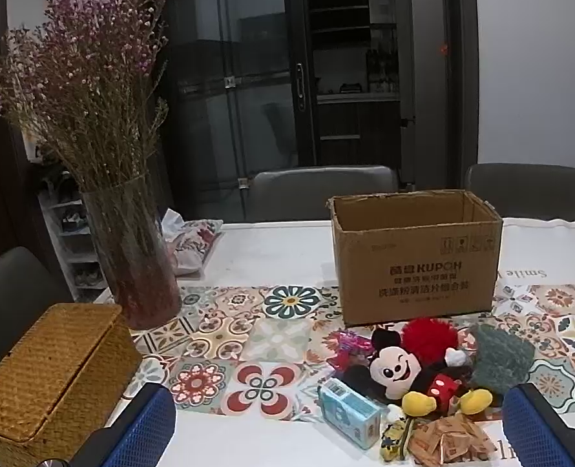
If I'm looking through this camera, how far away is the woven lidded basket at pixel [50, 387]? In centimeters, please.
38.3 centimeters
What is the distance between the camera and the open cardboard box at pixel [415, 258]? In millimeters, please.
517 millimeters
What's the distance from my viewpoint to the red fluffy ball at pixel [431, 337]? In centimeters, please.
44.8 centimeters
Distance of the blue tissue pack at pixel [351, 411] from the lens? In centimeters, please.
36.6 centimeters
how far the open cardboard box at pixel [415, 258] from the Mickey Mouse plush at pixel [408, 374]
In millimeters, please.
169 millimeters
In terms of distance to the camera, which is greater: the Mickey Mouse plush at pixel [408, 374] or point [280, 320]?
point [280, 320]
